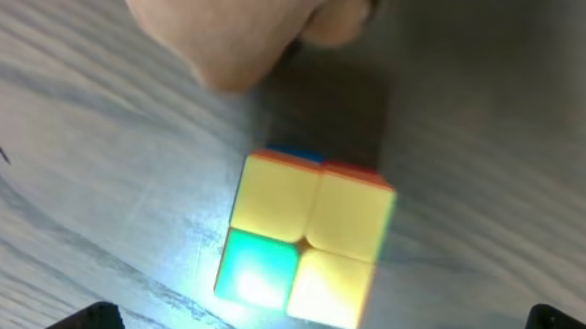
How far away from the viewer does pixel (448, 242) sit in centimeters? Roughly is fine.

18 cm

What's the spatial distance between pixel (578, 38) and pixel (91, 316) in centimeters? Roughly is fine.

20 cm

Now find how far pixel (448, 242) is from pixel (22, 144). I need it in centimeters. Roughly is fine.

19 cm

